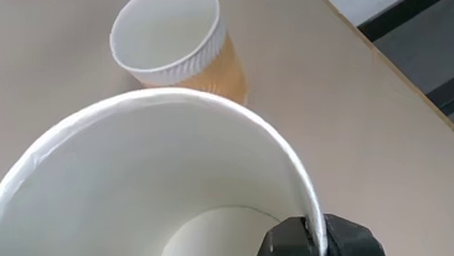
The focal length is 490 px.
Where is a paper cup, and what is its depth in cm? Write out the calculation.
Position in the image: (168, 37)
Endpoints: (115, 23), (231, 44)
Size in pixels = sqrt((231 - 115)^2 + (44 - 23)^2) = 118 px
Real size ≈ 7.2 cm
Distance from the camera = focal length * real size / size in pixels = 490 * 7.2 / 118 = 29.9 cm
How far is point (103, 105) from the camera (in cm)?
9.4
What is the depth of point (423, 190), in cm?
29.4
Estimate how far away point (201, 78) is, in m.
0.294
